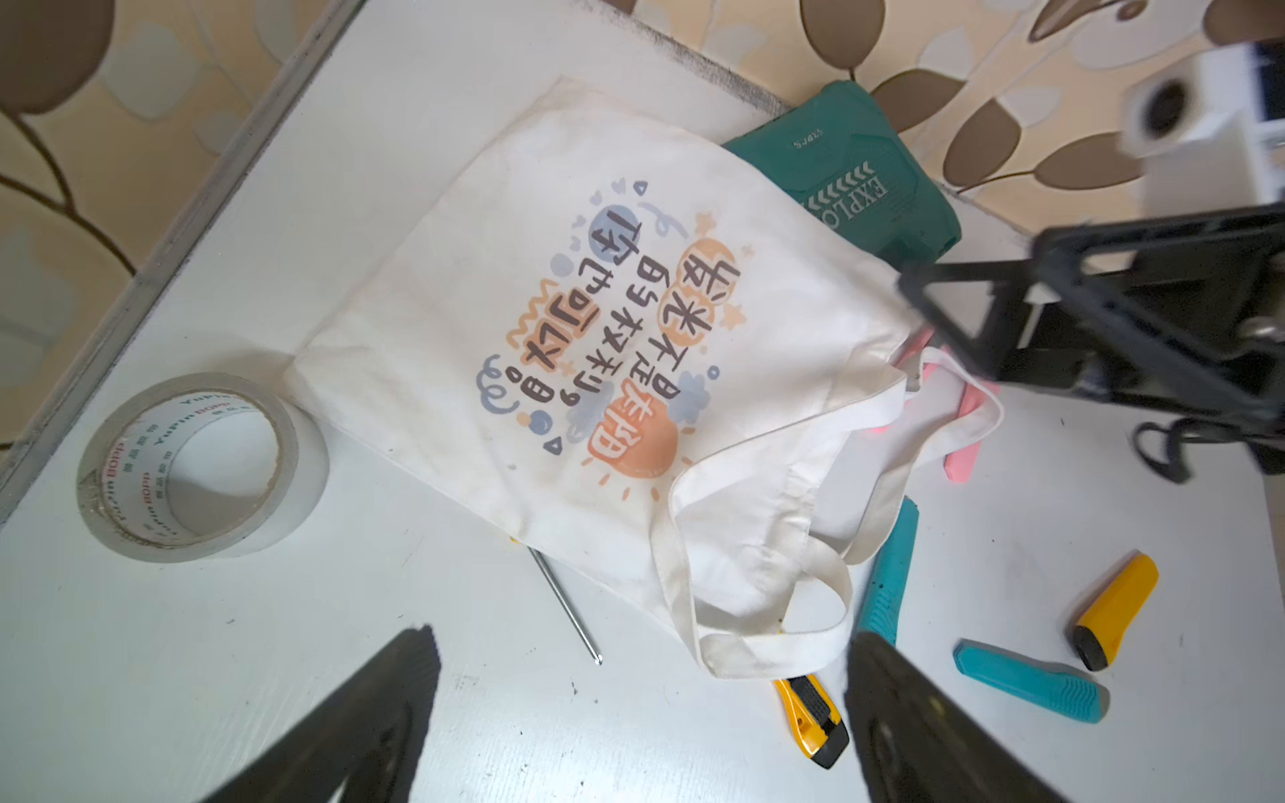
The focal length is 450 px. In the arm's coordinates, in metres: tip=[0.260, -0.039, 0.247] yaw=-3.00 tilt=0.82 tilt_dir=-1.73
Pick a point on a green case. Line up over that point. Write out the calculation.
Green case: at (832, 152)
Going straight down, the gripper lands at: (538, 580)
Gap right in the image ≈ 0.238 m
Gap up in the image ≈ 0.345 m
Image right, in the arm's axes = (cos(yaw), sin(yaw)) = (cos(-3.00), sin(-3.00)) = (-0.990, -0.141)
Image up, in the arm's axes = (-sin(yaw), cos(yaw)) = (0.141, -0.990)
Move = gap right * image right + gap up * image up = 0.238 * (-0.990, -0.141) + 0.345 * (0.141, -0.990) = (-0.187, -0.375) m
Target = tip + move = (0.260, -0.039) + (-0.187, -0.375) = (0.073, -0.414) m
Distance to move = sqrt((-0.187)^2 + (-0.375)^2) = 0.419 m
Lined up already (within 0.02 m)? 0.419 >= 0.02, so no
